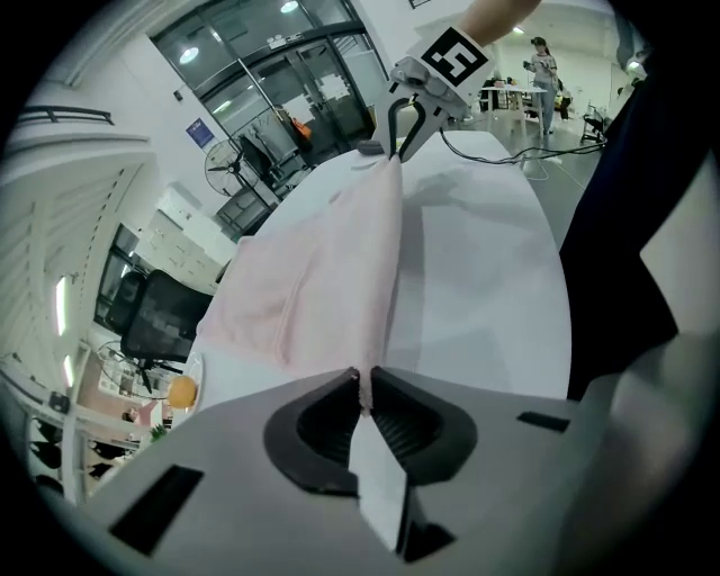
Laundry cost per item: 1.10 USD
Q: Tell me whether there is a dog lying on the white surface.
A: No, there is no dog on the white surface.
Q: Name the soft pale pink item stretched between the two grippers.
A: It is a towel or similar piece of cloth.
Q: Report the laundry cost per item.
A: The laundry cost is 1.10 USD per item.
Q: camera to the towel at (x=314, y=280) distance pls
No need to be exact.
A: 251 millimetres
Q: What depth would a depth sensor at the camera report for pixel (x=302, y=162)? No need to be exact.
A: 2795 millimetres
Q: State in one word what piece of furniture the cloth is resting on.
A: Table
